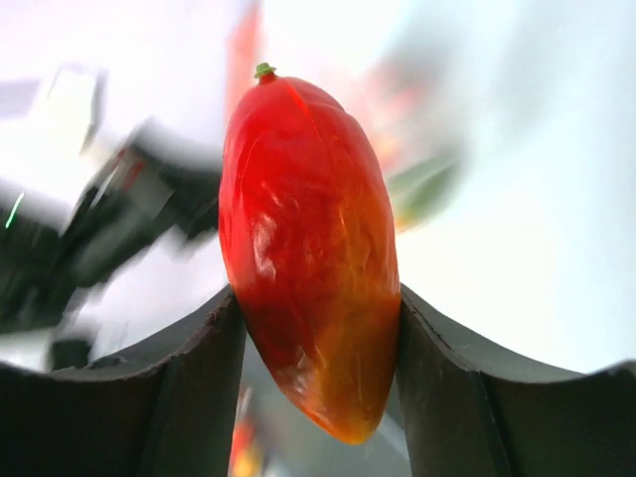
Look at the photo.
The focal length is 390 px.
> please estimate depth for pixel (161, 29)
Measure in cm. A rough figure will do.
Depth: 67 cm.
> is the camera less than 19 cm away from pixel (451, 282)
no
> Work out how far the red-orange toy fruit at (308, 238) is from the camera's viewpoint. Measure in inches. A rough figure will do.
Its depth is about 4 in.
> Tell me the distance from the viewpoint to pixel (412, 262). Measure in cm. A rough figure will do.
It's roughly 51 cm from the lens.
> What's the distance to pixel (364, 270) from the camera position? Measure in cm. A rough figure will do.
I'd estimate 11 cm.
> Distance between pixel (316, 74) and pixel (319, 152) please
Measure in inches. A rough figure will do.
It's about 22 in.
